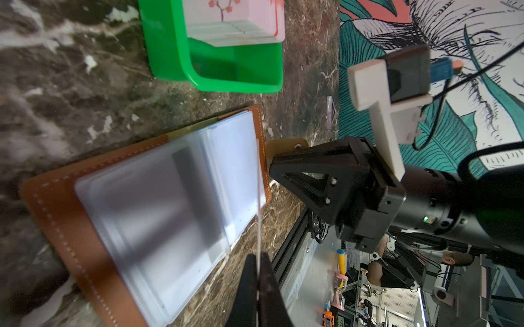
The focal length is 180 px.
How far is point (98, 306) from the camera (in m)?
0.086
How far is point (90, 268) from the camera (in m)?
0.081
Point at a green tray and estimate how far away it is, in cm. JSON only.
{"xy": [244, 68], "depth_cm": 15.7}
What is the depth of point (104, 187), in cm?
8.2
